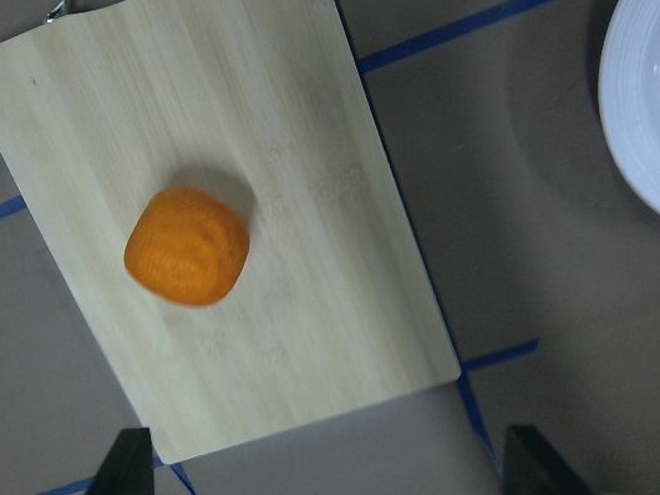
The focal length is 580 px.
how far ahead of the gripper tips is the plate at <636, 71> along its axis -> 7 inches.
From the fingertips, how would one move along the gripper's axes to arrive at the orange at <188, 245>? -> 2 inches left, 1 inch up and 6 inches forward.
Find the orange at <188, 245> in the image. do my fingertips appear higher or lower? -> The fingertips are lower in the image.
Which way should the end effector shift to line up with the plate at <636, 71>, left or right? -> Right.
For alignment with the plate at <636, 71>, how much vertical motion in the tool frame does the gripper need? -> 5 inches up.
